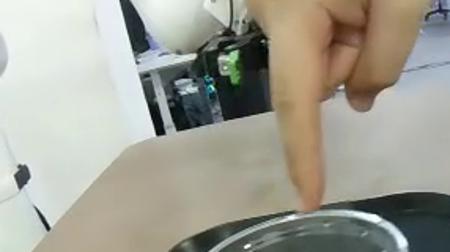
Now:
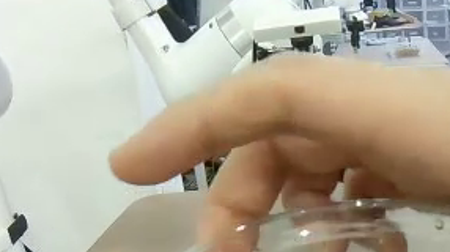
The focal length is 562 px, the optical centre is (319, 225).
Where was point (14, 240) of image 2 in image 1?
[20, 186]
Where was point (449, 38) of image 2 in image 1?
hidden
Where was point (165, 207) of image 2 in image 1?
[157, 145]
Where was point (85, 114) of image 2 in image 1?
[65, 102]
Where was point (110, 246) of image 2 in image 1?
[111, 178]
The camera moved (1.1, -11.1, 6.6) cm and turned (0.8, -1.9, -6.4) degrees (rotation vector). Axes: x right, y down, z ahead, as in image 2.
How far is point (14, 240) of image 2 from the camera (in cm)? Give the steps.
Match in image 1: (20, 186)
Lens distortion: too large to triangulate
Estimated depth ≈ 68.5 cm
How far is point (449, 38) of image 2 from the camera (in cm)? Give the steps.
Match in image 1: hidden, so can't triangulate
Estimated depth ≈ 542.1 cm
